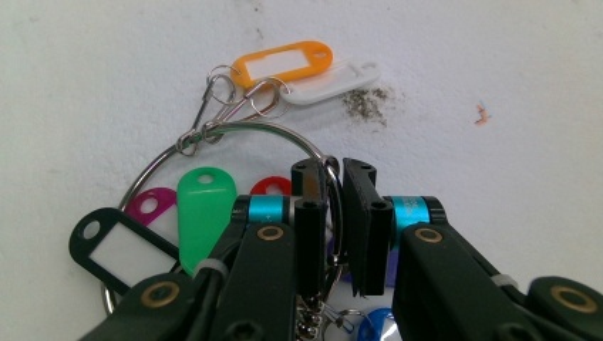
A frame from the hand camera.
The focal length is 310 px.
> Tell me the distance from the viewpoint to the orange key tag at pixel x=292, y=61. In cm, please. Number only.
13.6
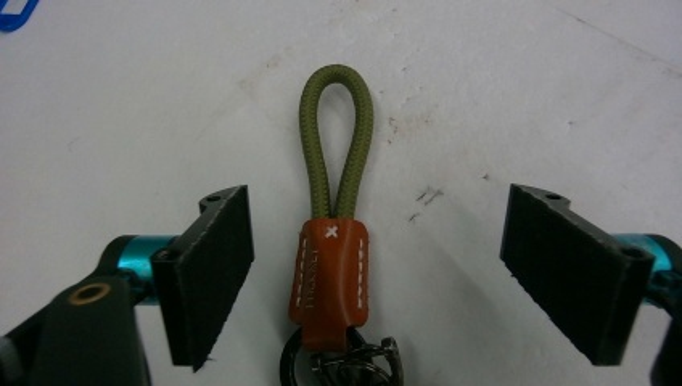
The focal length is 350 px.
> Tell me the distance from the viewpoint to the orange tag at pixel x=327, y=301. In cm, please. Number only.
10.4
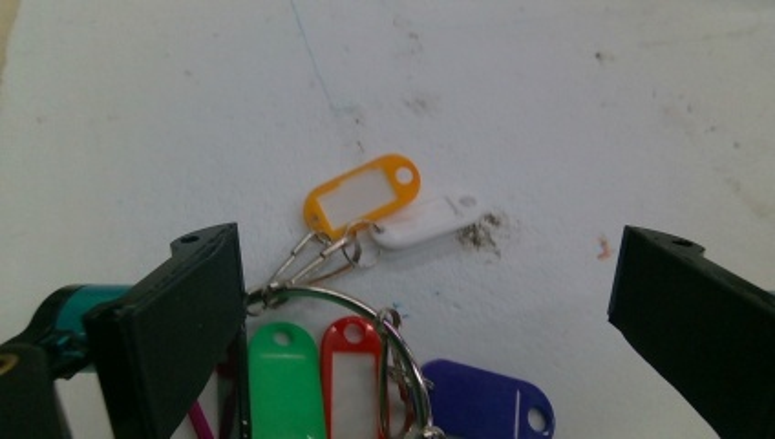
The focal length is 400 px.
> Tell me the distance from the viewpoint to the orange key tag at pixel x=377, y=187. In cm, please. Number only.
15.6
